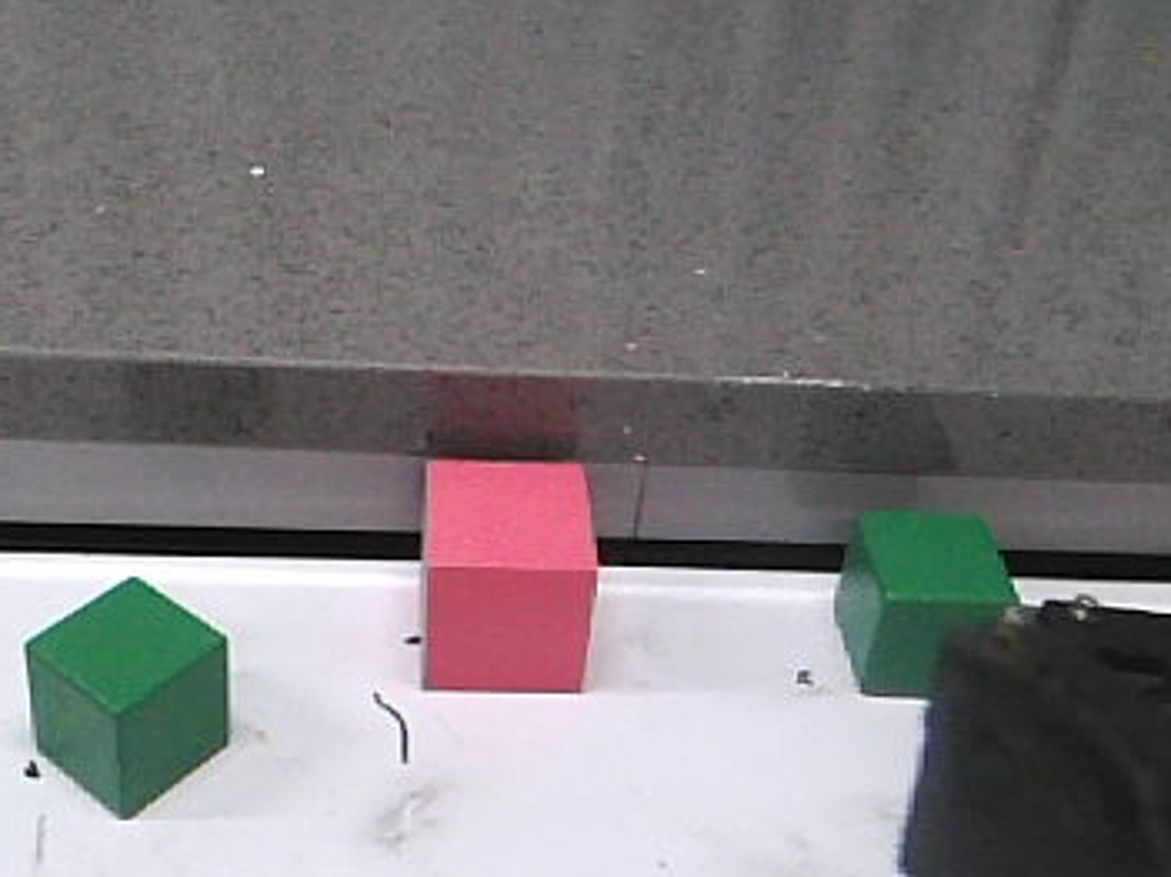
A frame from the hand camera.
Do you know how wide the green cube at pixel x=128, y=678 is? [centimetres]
Probably around 7.2 centimetres.

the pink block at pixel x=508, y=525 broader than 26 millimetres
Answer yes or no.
yes

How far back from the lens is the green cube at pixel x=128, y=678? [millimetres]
Approximately 525 millimetres.

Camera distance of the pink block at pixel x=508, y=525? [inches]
Roughly 22.8 inches from the viewpoint.

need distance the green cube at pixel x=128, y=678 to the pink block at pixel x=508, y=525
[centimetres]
About 14.2 centimetres apart.

